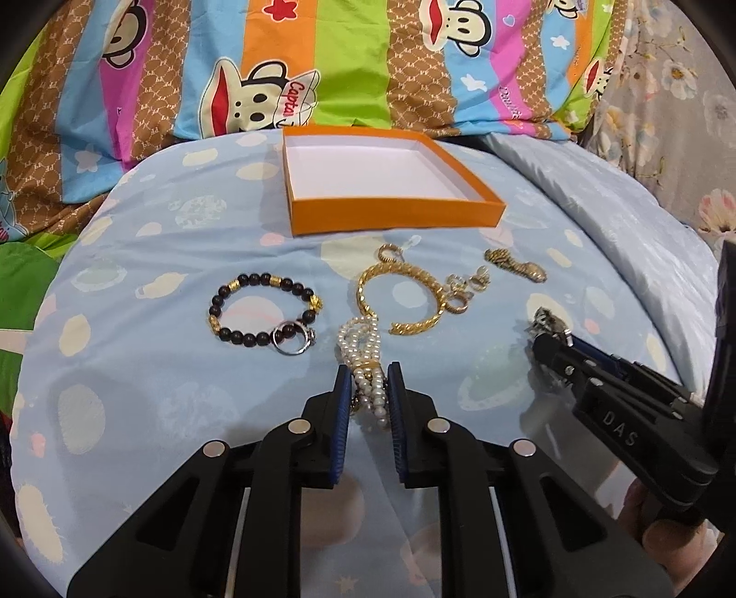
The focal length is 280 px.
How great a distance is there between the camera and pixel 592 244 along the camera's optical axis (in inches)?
12.20

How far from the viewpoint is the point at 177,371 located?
0.130 metres

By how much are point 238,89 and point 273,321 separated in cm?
42.7

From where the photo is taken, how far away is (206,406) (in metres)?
0.122

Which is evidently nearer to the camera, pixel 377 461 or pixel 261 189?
pixel 377 461

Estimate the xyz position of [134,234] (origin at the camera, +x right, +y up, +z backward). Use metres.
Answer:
(-0.216, 0.059, -0.191)

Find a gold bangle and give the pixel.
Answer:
(414,272)

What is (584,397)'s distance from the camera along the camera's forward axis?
3.44 inches

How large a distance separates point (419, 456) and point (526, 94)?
84.1 cm

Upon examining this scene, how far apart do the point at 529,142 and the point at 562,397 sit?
0.576m

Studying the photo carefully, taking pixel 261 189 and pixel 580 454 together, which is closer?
pixel 580 454

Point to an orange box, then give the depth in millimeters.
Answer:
(396, 212), 230 millimeters

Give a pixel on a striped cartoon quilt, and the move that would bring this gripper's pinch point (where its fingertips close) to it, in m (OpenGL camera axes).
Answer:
(350, 60), offset (-0.032, 0.469, -0.247)

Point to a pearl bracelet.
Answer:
(357, 338)

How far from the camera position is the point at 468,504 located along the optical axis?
4.4 centimetres

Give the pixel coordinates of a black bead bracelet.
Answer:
(265,278)

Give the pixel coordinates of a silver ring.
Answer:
[282, 348]

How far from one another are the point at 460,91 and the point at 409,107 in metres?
0.137

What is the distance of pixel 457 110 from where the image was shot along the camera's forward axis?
1.493 ft

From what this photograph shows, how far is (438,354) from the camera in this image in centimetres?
16.5

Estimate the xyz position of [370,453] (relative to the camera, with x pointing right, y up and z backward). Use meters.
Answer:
(0.001, -0.075, -0.123)

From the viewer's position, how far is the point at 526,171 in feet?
1.348

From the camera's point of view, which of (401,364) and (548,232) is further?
(548,232)
